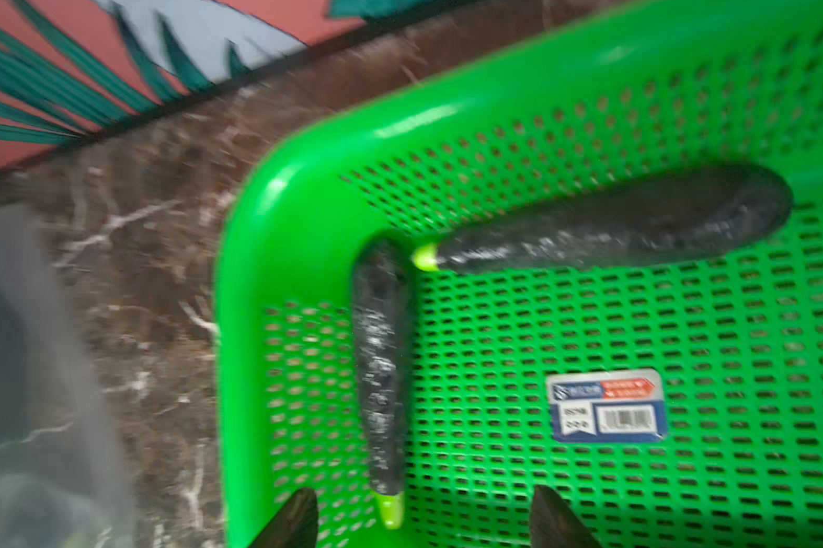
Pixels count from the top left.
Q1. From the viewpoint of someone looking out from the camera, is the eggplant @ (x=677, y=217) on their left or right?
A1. right

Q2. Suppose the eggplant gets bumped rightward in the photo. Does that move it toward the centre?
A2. no

